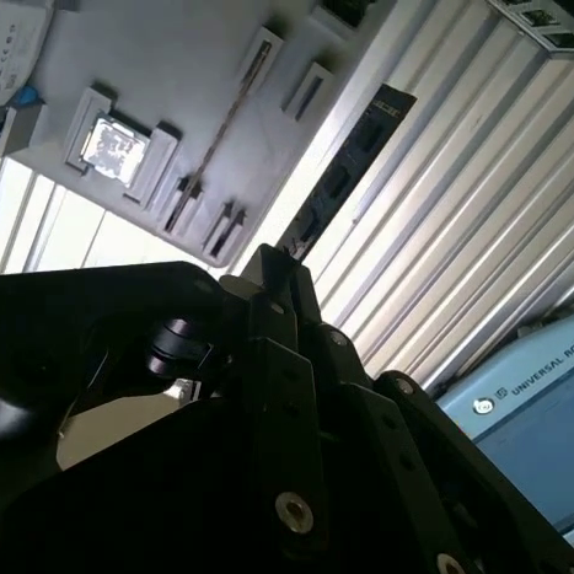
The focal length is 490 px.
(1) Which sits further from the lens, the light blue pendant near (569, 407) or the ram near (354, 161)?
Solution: The light blue pendant
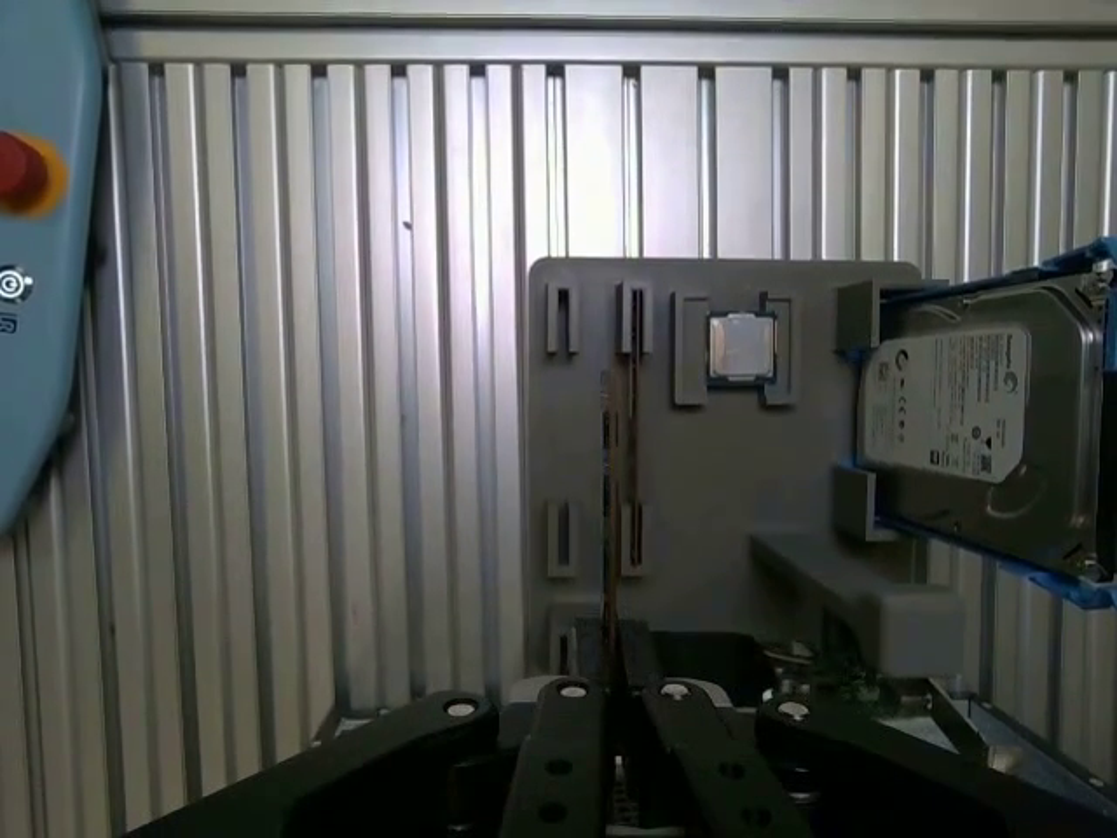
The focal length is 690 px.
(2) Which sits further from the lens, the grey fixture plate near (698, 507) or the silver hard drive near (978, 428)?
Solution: The grey fixture plate
